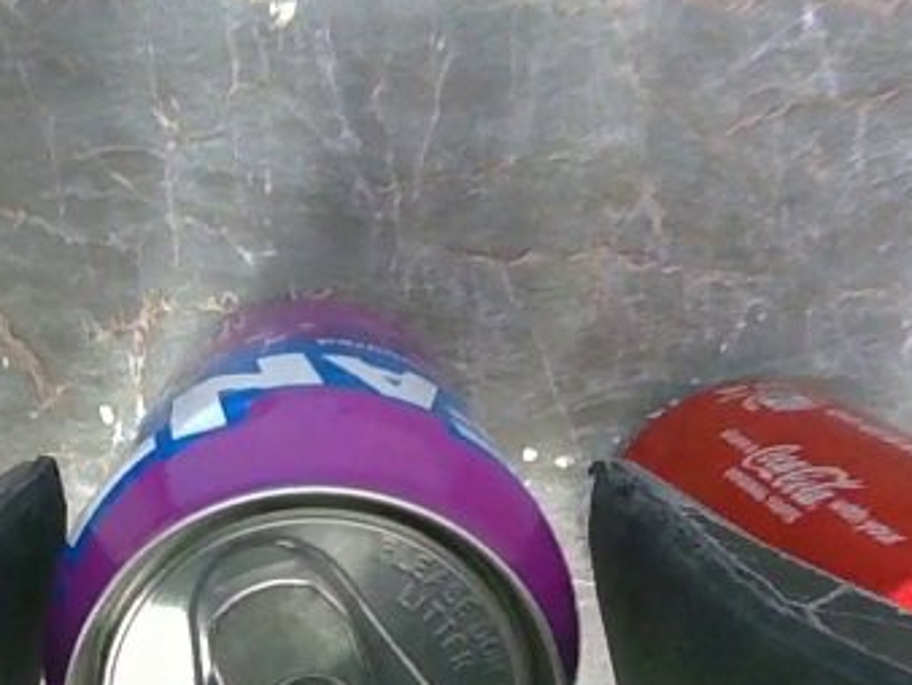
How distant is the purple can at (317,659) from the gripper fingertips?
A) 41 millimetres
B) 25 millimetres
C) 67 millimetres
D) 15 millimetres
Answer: A) 41 millimetres
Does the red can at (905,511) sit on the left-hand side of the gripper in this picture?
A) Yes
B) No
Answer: B) No
